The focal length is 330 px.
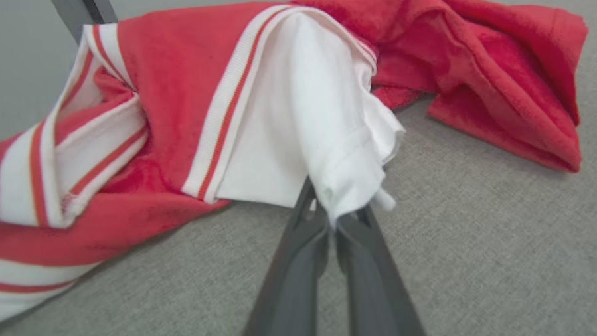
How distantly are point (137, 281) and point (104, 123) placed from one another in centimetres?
7.1

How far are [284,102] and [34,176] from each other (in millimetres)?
99

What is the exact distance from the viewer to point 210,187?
0.524 feet

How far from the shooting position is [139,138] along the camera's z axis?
6.74 inches

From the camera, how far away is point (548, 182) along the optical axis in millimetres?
167

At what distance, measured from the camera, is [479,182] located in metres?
0.17

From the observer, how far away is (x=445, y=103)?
18.8cm

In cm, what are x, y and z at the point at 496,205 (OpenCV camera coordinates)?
(10.3, 2.0, 16.0)

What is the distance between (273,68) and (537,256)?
0.503ft

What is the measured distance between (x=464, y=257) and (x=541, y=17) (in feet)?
0.43

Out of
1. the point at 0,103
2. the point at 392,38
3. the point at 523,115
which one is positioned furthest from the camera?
the point at 0,103

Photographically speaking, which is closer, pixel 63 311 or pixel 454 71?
pixel 63 311

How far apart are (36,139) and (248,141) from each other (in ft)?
0.27

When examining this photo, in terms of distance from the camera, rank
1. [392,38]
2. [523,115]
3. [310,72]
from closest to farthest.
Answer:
[310,72]
[523,115]
[392,38]

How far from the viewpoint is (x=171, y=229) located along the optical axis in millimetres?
160

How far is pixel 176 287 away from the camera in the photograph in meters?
0.14

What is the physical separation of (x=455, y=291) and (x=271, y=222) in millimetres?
89

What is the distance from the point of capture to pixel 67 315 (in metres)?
0.14

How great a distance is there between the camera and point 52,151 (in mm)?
135

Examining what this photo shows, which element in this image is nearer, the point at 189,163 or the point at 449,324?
the point at 449,324

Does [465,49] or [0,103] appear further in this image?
[0,103]

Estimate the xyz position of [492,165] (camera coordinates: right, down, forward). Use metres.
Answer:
(0.111, -0.001, 0.176)

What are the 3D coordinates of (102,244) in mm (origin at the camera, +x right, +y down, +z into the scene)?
(-81, 32, 146)
